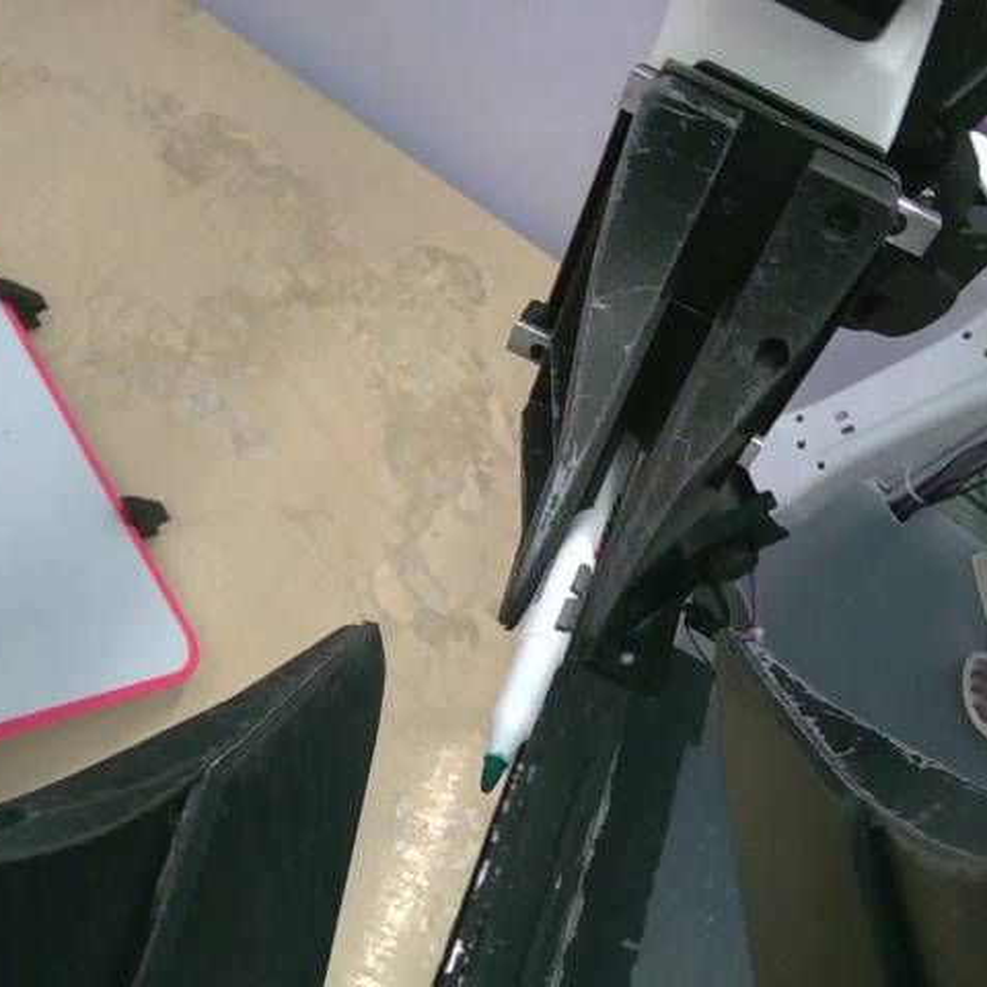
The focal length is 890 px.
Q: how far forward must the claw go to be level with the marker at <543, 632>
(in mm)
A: 17
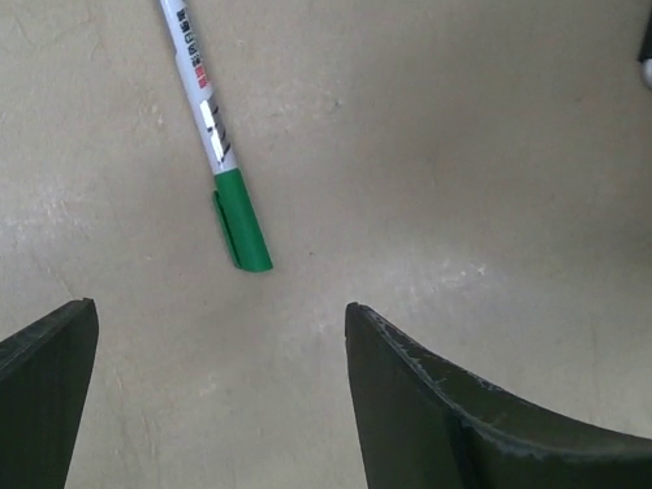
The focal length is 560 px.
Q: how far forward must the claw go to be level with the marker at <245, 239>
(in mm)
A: 61
